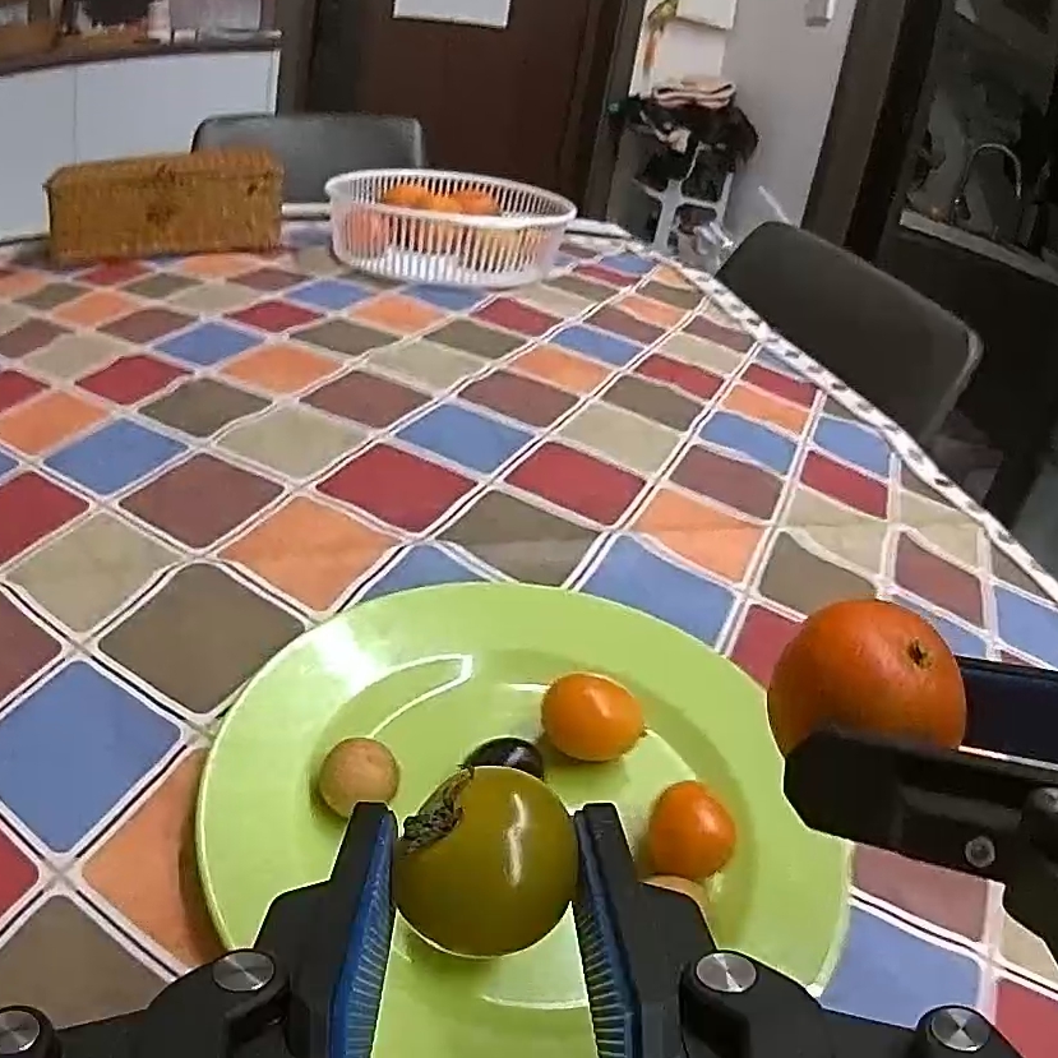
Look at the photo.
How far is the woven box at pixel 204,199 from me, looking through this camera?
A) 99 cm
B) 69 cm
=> B
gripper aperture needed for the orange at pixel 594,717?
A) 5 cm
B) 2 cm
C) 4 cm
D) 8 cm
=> C
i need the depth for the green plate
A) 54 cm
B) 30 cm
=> B
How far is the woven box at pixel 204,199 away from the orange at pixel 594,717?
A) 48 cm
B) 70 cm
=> B
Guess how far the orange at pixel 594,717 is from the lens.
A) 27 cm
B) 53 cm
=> A
